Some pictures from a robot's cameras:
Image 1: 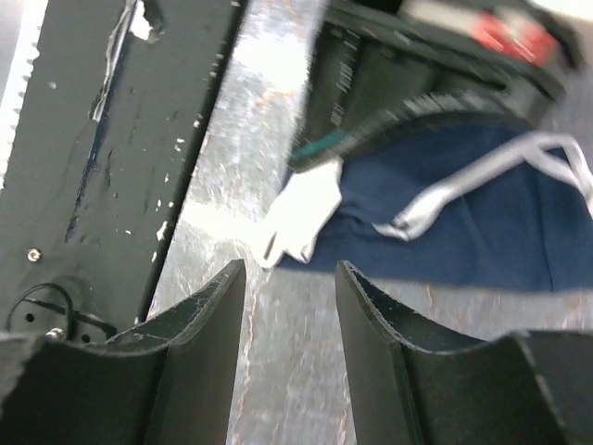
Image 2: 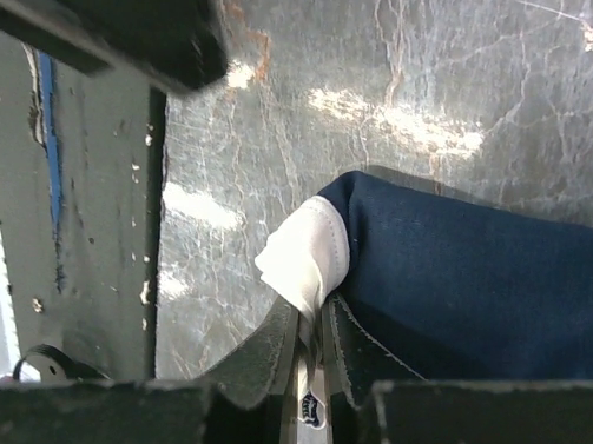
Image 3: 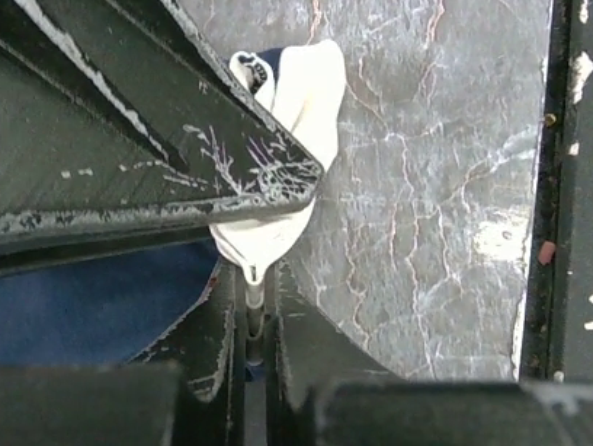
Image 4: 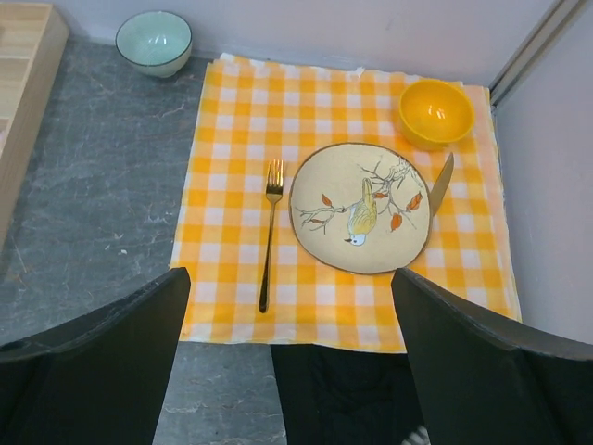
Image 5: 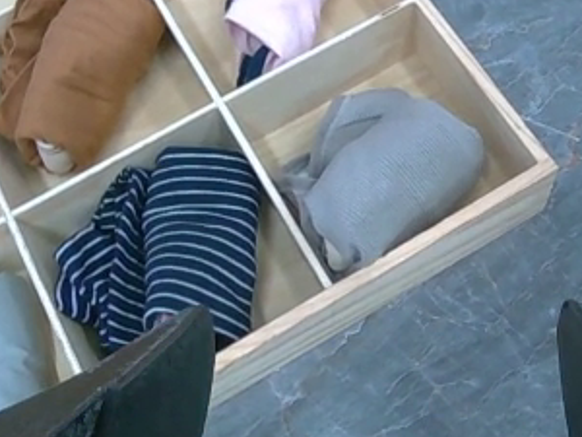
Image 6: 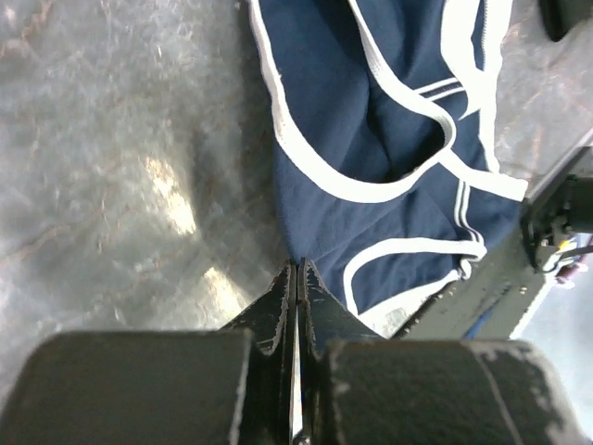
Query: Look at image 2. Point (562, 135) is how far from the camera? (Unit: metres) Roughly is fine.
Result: 0.10
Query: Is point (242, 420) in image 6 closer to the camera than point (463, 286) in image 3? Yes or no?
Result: Yes.
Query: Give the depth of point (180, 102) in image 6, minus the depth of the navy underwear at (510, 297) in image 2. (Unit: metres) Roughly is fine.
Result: 0.04
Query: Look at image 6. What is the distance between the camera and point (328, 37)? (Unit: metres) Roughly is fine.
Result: 0.18
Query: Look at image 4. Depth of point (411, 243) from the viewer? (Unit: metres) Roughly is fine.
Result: 0.48
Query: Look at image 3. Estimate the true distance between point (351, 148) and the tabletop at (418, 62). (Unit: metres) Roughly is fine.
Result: 0.03
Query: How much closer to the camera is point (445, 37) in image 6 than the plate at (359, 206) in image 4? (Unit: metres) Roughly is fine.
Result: 0.29
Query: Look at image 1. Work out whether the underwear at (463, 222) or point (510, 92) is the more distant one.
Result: underwear at (463, 222)
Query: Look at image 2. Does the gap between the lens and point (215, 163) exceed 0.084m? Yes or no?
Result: Yes.
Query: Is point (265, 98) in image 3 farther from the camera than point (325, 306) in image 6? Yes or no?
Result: Yes.
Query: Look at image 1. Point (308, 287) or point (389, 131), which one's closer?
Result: point (389, 131)
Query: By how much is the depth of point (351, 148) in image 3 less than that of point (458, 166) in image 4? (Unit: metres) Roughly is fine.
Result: 0.39
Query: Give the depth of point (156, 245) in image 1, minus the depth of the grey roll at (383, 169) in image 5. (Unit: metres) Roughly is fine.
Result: -0.09
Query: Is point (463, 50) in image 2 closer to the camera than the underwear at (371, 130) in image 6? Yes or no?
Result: Yes.
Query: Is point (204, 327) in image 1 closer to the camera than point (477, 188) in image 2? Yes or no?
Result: Yes.
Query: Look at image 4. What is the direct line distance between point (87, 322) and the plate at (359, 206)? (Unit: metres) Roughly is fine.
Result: 0.44
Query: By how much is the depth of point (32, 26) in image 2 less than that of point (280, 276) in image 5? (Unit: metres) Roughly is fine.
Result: 0.25
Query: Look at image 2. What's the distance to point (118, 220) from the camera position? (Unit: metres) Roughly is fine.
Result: 0.21
